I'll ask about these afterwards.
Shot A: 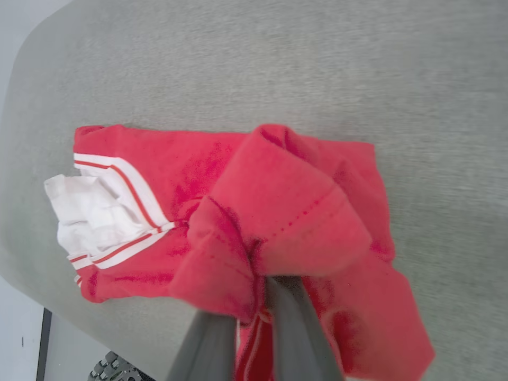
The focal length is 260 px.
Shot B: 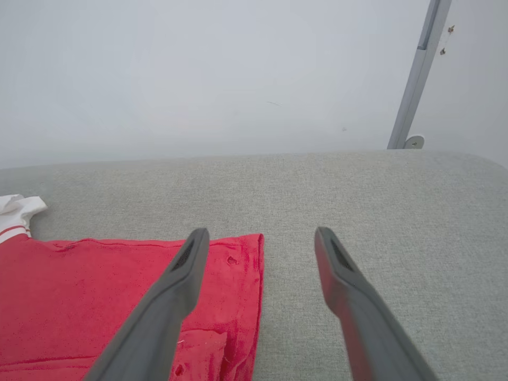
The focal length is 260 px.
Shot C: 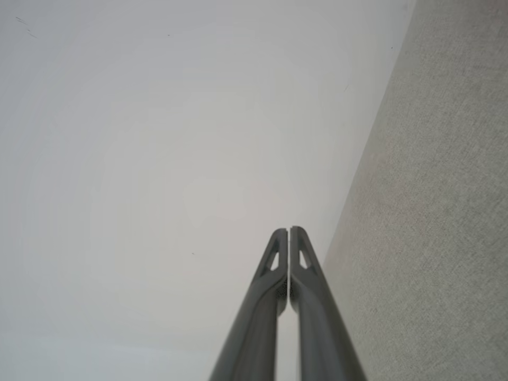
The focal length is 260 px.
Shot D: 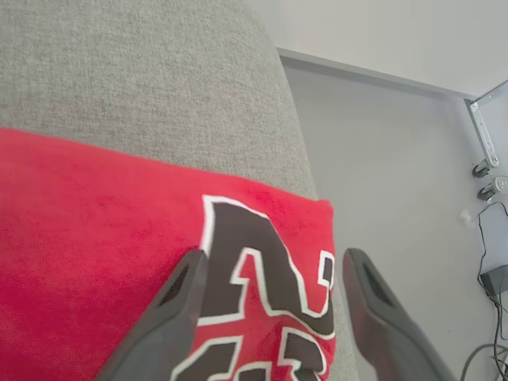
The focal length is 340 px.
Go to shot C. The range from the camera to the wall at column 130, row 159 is 0.566m.
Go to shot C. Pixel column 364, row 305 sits 0.287m from the camera.
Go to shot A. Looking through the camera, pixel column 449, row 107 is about 0.152m away.
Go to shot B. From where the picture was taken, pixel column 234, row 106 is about 0.536m away.
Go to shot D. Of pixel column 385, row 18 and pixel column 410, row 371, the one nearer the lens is pixel column 410, row 371.
